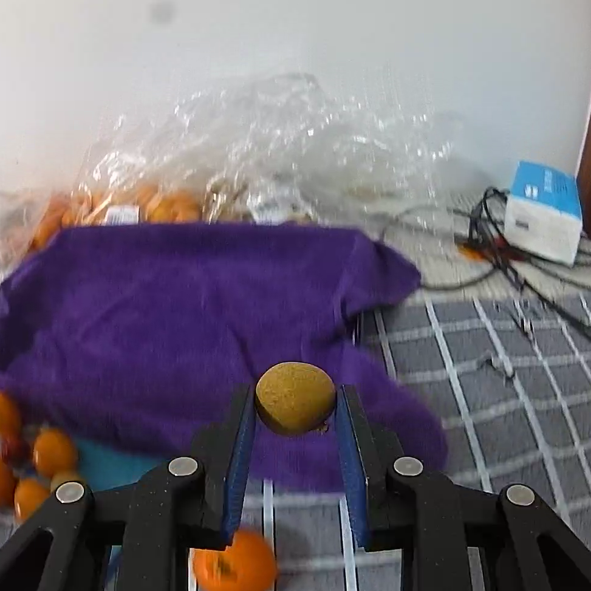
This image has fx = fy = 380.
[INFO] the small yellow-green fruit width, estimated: 24 mm
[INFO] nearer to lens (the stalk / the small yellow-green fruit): The small yellow-green fruit
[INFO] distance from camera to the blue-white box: 311 mm
